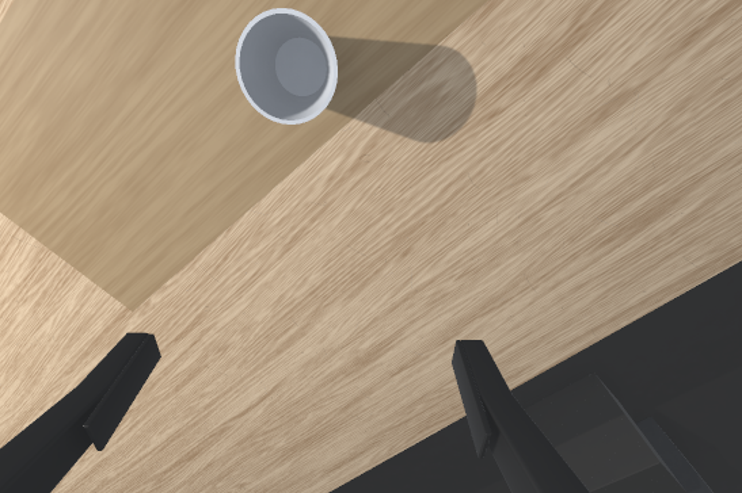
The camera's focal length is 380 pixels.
Moving straight along its axis, the tool tip reaches the level of the cup at (286, 65) after 309 mm.
Taken left-right from the claw, pixel (31, 33) is located 275 mm left.
With respect to the fingers, the cup at (286, 65) is located on the left.
